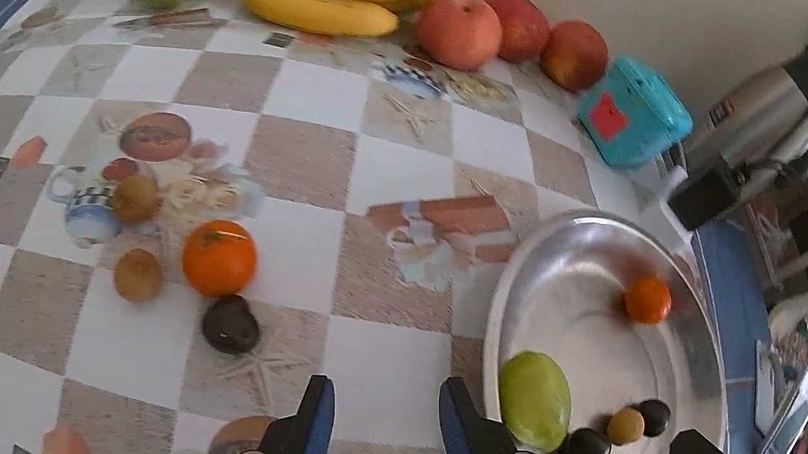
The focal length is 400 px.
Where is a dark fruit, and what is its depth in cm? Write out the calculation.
Pixel: (230, 324)
Endpoints: (215, 300), (243, 354)
Size in the image = √((243 - 215)² + (354 - 300)²) = 61 px
Real size ≈ 2.7 cm
Distance = focal length × real size / size in the image = 400 × 2.7 / 61 = 17.7 cm
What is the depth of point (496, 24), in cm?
26.6
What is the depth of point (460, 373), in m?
0.202
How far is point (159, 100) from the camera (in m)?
0.216
